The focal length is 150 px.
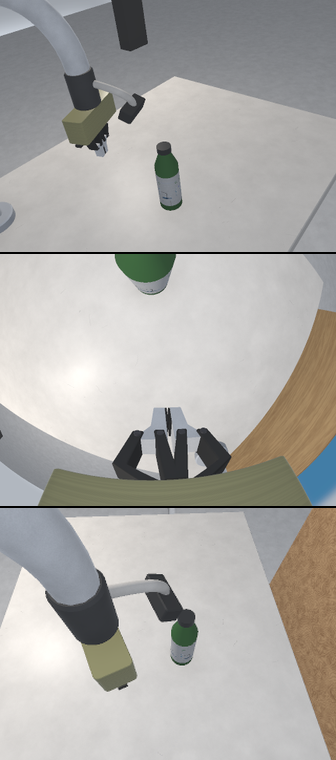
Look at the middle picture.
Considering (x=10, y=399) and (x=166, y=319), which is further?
(x=10, y=399)

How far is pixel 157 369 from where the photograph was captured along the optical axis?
0.833ft

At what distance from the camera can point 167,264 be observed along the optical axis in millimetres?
91

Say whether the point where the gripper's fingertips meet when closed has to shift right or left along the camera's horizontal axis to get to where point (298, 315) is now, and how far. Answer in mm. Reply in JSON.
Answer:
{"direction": "right", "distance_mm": 286}

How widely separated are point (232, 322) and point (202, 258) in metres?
0.12

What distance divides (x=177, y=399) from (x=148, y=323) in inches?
5.76

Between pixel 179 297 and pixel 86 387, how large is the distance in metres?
0.23

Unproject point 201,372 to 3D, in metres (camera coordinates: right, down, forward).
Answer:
(0.060, -0.013, 0.261)

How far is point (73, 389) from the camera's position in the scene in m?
0.26

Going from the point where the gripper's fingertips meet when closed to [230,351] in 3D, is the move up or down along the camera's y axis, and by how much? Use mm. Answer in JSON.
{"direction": "up", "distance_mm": 80}

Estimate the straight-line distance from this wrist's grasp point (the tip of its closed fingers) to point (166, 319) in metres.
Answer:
0.15

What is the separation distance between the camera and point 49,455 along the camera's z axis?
1.31m

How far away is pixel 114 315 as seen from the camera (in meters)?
0.21

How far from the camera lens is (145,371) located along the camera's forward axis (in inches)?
10.02

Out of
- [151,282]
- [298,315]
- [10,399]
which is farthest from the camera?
[10,399]

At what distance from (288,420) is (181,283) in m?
0.49

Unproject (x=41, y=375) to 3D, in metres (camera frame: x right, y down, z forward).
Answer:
(-0.271, -0.010, 0.242)

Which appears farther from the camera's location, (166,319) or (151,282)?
(166,319)

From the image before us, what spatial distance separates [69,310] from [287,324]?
0.41 metres

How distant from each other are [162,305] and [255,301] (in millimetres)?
167

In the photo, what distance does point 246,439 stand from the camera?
51.0 centimetres

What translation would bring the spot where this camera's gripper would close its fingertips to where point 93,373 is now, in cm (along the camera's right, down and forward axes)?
(-13.5, -4.1, 12.2)

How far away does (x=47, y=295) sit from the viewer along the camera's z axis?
0.581ft

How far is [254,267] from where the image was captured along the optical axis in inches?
7.11

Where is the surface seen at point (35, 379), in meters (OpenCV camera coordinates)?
(-0.298, -0.002, 0.244)

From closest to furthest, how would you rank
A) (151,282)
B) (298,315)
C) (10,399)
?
1. (151,282)
2. (298,315)
3. (10,399)

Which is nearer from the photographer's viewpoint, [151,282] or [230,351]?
[151,282]
